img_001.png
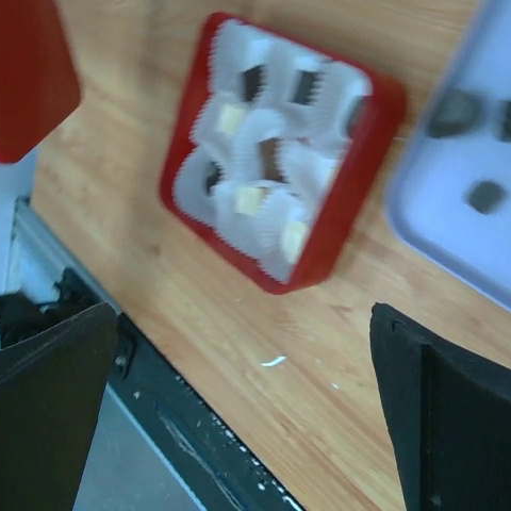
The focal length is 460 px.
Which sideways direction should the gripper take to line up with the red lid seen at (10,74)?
left

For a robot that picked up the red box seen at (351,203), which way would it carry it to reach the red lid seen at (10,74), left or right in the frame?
left

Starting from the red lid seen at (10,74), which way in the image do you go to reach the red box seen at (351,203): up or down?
down

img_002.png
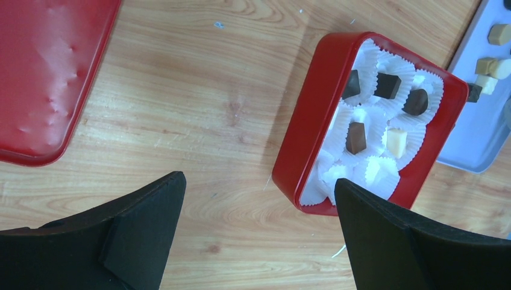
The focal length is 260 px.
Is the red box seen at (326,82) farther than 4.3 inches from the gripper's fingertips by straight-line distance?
yes

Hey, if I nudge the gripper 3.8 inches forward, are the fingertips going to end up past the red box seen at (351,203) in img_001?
no

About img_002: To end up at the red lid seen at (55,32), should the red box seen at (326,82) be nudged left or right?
left

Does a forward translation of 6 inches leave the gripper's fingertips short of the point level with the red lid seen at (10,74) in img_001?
yes

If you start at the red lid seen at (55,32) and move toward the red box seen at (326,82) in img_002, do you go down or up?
down

